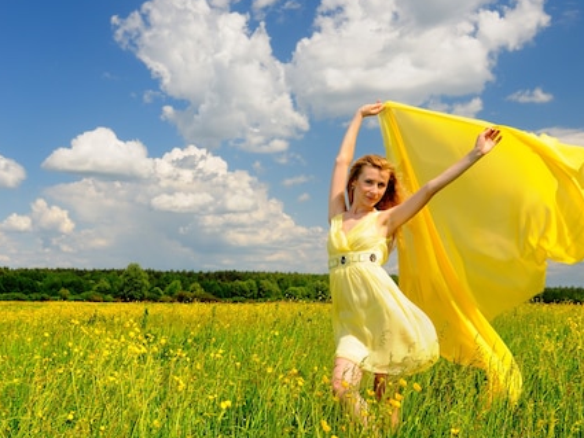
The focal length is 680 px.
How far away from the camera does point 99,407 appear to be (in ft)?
16.0

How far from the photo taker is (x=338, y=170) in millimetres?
5820

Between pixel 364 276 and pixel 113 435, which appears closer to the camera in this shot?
pixel 113 435

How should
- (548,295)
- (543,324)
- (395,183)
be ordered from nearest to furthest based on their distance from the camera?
1. (395,183)
2. (543,324)
3. (548,295)

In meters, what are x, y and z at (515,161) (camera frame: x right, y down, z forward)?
(2.02, -0.52, 6.30)

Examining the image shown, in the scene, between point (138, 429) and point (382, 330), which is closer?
point (138, 429)

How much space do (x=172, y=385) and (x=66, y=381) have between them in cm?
128

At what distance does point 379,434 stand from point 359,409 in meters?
0.46

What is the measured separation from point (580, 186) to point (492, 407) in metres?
2.10

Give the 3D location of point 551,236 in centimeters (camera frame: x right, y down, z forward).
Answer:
(229, 16, 617)

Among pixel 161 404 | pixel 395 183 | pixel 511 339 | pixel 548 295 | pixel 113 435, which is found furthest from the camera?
pixel 548 295

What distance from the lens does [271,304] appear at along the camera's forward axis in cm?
1720

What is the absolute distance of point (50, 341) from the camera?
10279 mm

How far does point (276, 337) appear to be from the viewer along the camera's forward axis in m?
10.4

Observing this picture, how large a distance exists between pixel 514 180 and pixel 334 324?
2209mm

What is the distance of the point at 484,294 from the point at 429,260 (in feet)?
1.98

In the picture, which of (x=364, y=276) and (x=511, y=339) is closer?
(x=364, y=276)

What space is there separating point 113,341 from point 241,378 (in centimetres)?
215

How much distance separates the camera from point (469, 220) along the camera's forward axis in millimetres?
6432

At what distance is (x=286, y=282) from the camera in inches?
1779

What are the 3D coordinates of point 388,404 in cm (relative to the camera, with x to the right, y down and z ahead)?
(58, 112, 419)

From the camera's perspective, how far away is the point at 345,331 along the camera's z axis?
17.5ft

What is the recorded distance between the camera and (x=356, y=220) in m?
5.51
